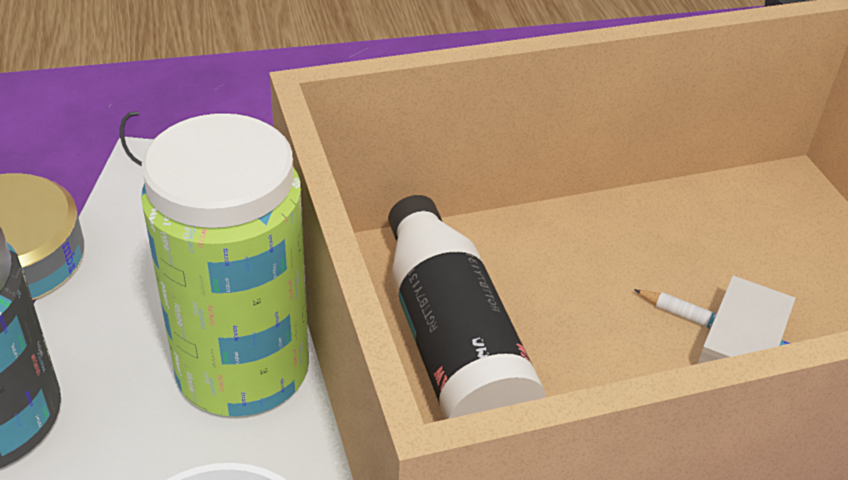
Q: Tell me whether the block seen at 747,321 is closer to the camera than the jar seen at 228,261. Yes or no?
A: No.
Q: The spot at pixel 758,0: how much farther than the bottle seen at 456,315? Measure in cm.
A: About 168.0 cm.
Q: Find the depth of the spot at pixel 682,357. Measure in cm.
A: About 58.5 cm.
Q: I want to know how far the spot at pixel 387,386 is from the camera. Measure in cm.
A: About 41.3 cm.
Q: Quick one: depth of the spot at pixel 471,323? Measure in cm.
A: About 52.8 cm.
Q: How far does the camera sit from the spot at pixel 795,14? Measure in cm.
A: About 63.5 cm.
